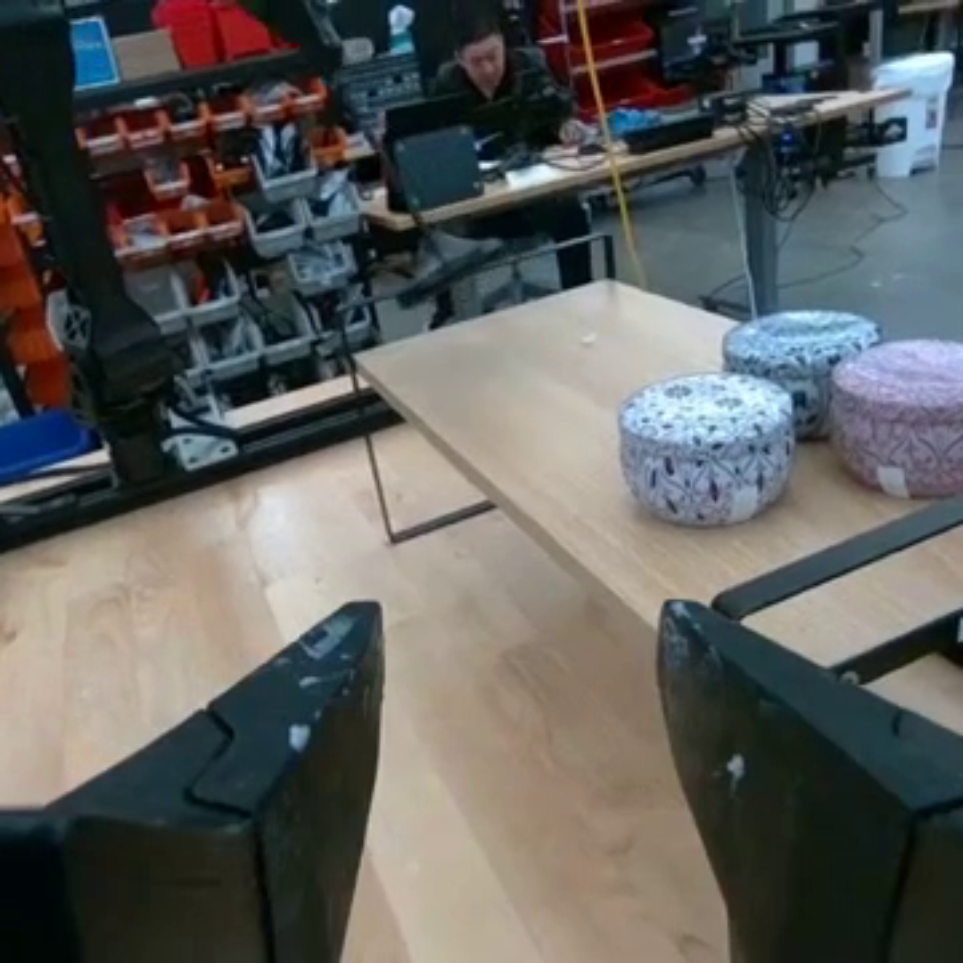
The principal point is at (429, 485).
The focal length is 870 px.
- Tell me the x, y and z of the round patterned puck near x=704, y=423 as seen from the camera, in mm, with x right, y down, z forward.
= 95, -22, 298
